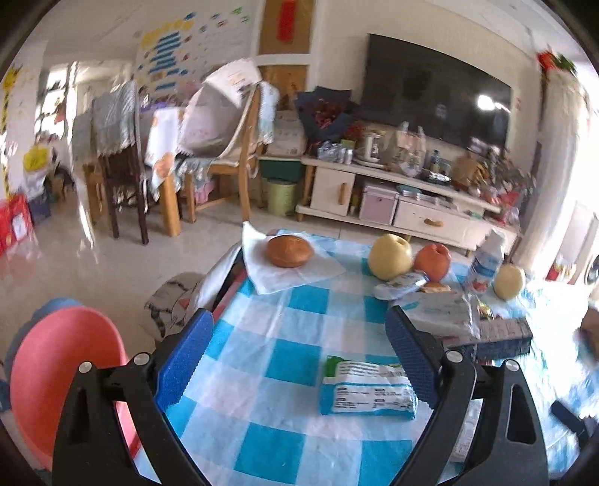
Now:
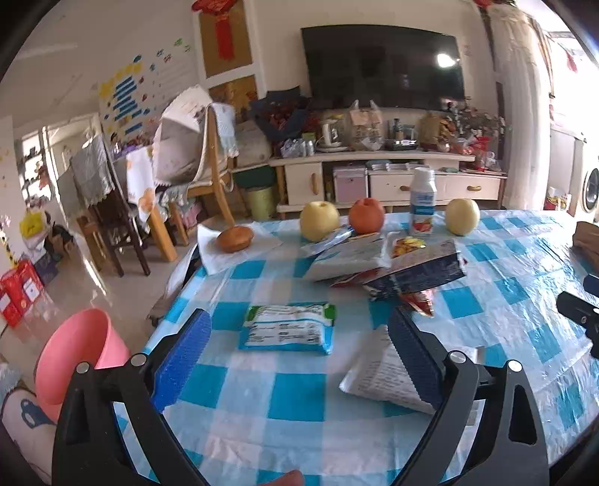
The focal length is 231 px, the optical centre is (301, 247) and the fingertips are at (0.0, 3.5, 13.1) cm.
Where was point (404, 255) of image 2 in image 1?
[481, 323]
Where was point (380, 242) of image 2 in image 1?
[465, 305]
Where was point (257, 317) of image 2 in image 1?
[343, 376]
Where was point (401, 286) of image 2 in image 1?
[478, 355]
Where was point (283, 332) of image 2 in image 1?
[379, 399]
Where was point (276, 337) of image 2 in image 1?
[371, 404]
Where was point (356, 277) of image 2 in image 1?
[440, 339]
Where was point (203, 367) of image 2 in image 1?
[270, 431]
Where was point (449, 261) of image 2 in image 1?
[525, 341]
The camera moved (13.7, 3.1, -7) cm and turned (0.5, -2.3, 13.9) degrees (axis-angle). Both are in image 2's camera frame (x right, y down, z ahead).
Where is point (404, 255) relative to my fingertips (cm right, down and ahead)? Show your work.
Match in image 1: (481, 323)
Lens distortion: too large to triangulate
Depth ≈ 29.2 cm
Right of the camera ≈ 14.1 cm
Down from the camera ≈ 1.1 cm
From the fingertips = (right, down, depth) - fingertips = (14.1, 1.1, 29.2) - (0.0, 3.5, 13.1) = (14.1, -2.4, 16.1) cm
Is that point where the fingertips would close? no
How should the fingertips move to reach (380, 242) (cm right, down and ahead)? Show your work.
Match in image 1: (465, 305)
Lens distortion: too large to triangulate
Depth ≈ 31.4 cm
Right of the camera ≈ 11.2 cm
Down from the camera ≈ -0.7 cm
From the fingertips = (right, down, depth) - fingertips = (11.2, -0.7, 31.4) - (0.0, 3.5, 13.1) = (11.2, -4.2, 18.3) cm
Is that point where the fingertips would close? no
